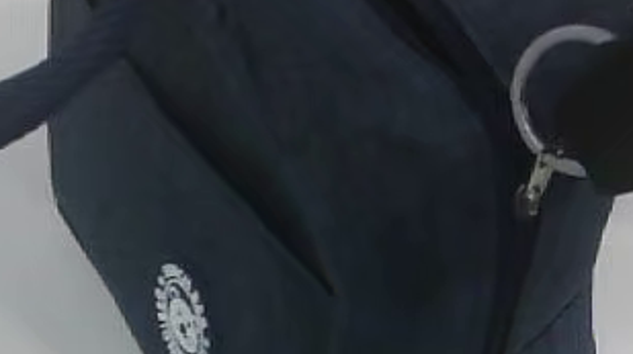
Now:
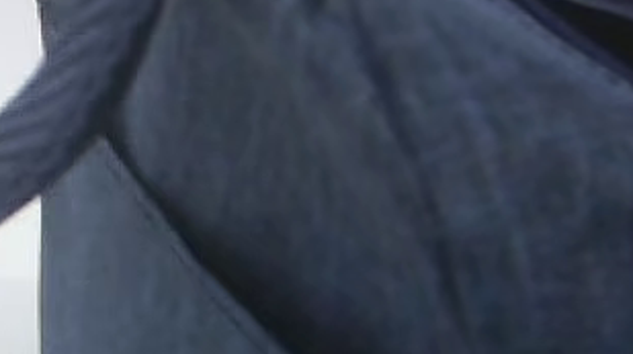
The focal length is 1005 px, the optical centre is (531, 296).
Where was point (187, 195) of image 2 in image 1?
[156, 79]
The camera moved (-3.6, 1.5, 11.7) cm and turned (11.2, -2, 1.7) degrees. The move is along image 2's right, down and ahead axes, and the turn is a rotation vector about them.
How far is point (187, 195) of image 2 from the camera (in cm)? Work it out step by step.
In image 1: (156, 79)
Lens distortion: small
Corrected for the turn = (156, 79) rotated by (-11.2, 2, -1.7) degrees = (200, 290)
Disparity in y = 290 − 195 = 95 px
Pixels from centre = 290 − 296 = -6 px
Depth = (focal length × move down − pixels from centre × move ahead) / disparity = (1005 × 1.5 − (-6) × 11.7) / 95 = (1507.5 − (-70.2)) / 95 = 1577.7 / 95 = 16.6 cm
